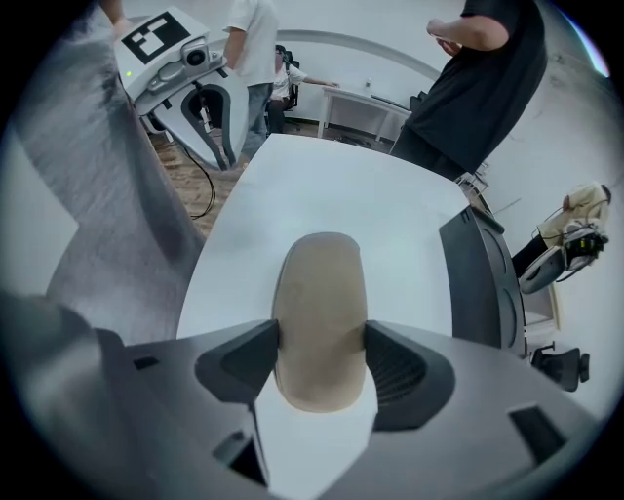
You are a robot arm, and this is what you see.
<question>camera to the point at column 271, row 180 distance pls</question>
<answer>Approx. 22.8 cm</answer>
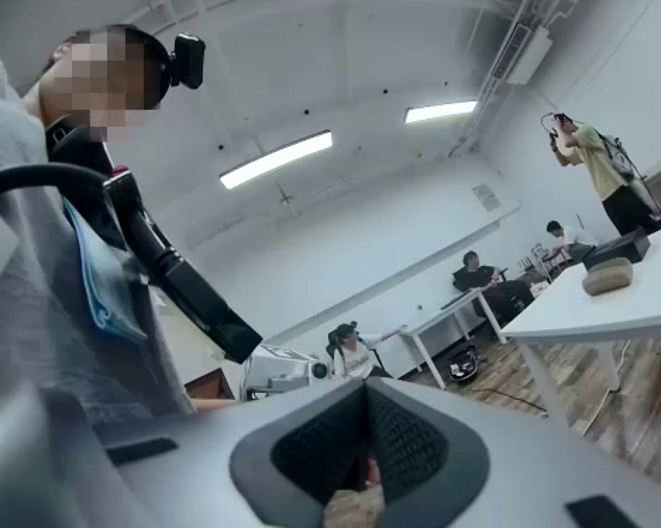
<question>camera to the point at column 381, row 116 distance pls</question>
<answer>Approx. 251.1 cm</answer>
